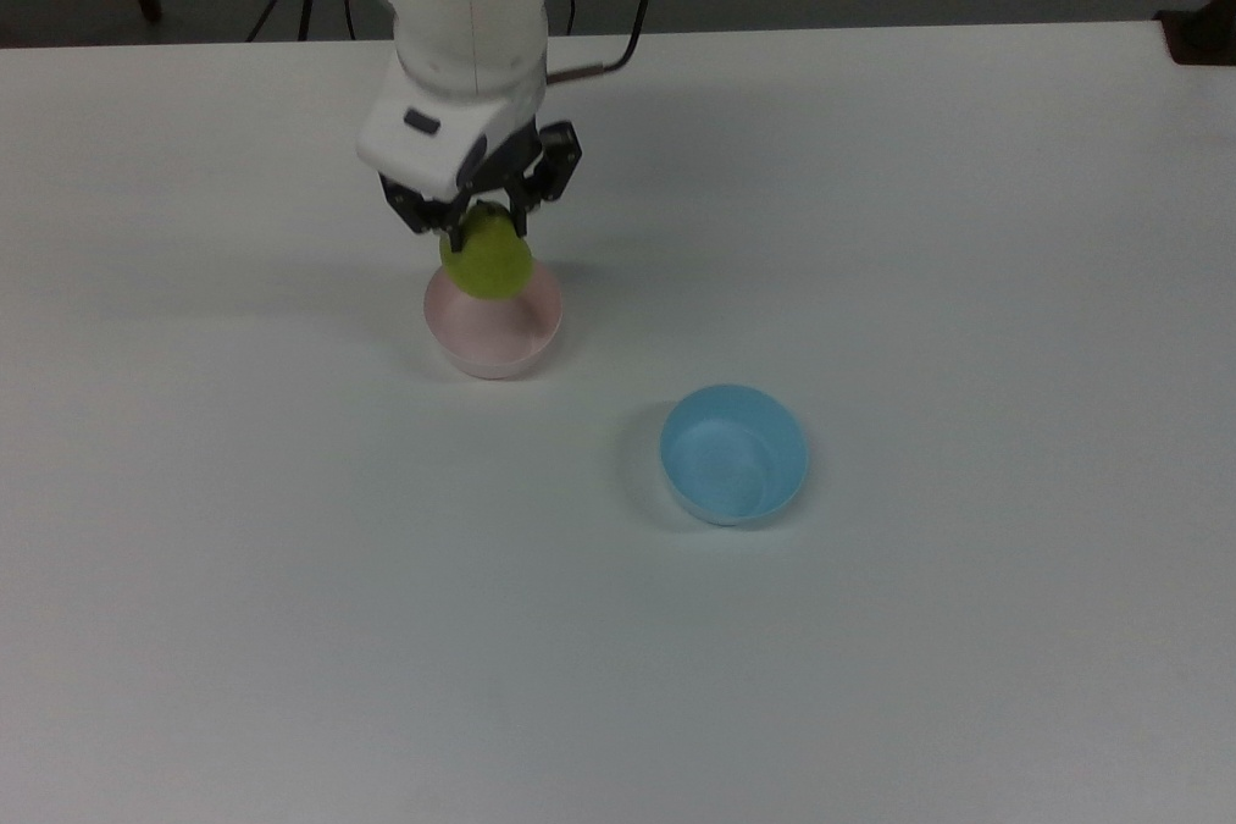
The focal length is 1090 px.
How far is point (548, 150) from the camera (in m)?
0.752
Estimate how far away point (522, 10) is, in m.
0.563
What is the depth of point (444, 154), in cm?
61.6
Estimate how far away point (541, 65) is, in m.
0.627
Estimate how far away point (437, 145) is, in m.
0.616
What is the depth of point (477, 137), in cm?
61.8
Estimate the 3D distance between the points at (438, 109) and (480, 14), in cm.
7.7
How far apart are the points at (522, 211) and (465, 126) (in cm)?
18.9
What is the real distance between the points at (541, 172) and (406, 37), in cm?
20.9
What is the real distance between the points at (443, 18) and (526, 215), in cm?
26.9
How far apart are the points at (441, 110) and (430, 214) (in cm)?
16.8
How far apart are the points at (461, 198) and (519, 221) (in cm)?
7.5
